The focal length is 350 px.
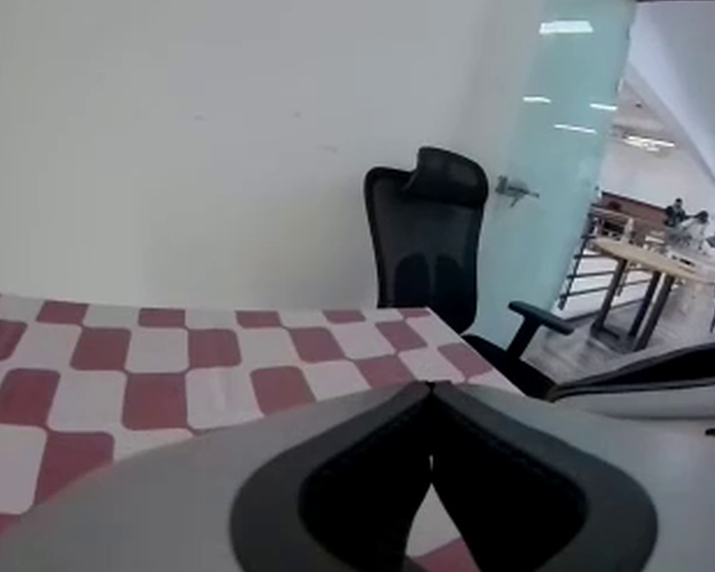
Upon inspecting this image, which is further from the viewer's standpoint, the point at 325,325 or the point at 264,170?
the point at 264,170

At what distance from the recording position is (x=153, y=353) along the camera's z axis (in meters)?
0.421

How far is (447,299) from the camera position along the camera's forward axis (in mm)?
1224

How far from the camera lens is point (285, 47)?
2.756 ft

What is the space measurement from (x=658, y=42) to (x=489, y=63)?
5.049 feet

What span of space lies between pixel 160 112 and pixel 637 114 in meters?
3.012

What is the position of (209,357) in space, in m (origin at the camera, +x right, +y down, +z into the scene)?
(-0.185, 0.092, 0.442)

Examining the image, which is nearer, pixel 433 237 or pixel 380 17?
pixel 380 17

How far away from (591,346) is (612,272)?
71.6 cm

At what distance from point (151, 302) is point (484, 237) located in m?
1.251

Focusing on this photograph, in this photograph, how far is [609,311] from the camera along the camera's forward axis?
2471 millimetres

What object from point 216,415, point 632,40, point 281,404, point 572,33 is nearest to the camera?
point 216,415

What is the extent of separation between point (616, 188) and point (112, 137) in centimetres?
315.4

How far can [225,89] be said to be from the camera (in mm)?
840

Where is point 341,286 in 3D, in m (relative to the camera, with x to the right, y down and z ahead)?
(-0.058, 0.001, 1.266)

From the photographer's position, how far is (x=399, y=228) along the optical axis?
3.610ft

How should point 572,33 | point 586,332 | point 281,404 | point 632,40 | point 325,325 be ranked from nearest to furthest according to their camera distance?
1. point 281,404
2. point 325,325
3. point 572,33
4. point 632,40
5. point 586,332

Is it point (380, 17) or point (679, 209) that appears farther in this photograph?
point (679, 209)

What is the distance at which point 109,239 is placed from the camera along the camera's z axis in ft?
2.949

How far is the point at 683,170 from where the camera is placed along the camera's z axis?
1.782 meters

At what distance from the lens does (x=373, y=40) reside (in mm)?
915

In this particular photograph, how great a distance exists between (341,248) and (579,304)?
2.547m

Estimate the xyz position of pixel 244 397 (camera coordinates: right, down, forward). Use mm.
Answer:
(-126, 124, 395)
